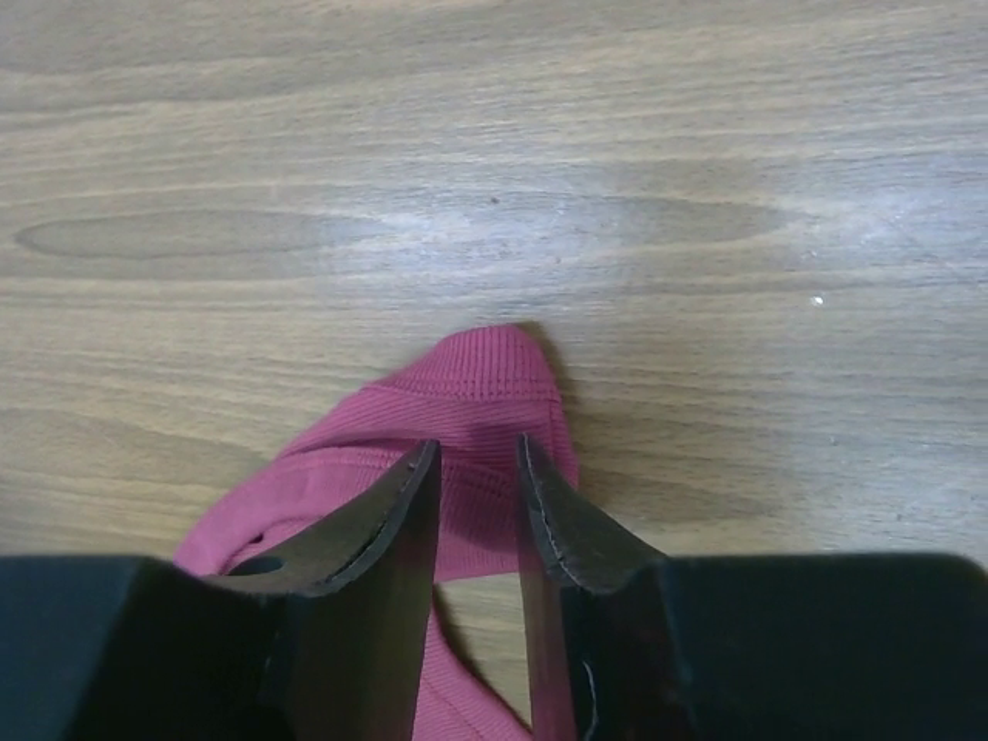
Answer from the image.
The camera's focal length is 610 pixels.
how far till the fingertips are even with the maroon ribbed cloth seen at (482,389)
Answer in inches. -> approx. 0.6 inches
